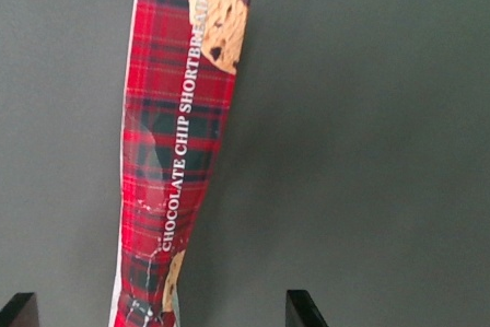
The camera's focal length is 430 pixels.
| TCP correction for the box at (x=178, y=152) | Right 1 centimeter / up 5 centimeters |
